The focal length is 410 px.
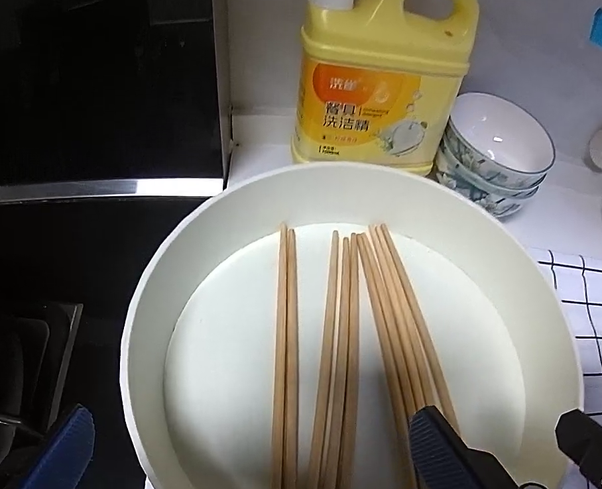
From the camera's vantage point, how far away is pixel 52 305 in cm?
29.0

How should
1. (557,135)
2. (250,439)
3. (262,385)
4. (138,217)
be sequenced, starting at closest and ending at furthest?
(250,439)
(262,385)
(138,217)
(557,135)

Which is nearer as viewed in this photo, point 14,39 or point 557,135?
point 14,39

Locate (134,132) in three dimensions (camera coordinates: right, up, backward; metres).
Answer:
(-0.146, 0.104, -0.336)

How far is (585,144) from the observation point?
16.91 inches

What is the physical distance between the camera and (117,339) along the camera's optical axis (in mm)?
281

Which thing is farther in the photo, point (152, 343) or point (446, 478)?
point (152, 343)

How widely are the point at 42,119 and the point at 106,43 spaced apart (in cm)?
10.5

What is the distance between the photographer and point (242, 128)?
0.423 m

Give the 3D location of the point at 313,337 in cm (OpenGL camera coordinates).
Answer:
(0.9, -6.3, -27.3)

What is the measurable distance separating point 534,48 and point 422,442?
425mm

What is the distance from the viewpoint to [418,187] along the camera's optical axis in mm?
308

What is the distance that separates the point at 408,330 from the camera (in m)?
0.282

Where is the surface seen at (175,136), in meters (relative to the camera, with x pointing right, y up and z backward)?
(-0.109, 0.099, -0.343)

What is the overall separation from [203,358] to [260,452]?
7.3cm

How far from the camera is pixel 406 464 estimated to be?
0.224m

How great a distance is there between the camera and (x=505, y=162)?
14.42 inches

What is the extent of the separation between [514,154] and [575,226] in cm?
16.0

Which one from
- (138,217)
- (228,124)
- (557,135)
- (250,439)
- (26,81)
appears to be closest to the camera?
(250,439)

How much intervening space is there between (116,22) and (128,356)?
9.53 inches

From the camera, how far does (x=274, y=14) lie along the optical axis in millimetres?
338

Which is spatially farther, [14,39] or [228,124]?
[228,124]

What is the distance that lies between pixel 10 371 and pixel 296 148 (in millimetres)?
301
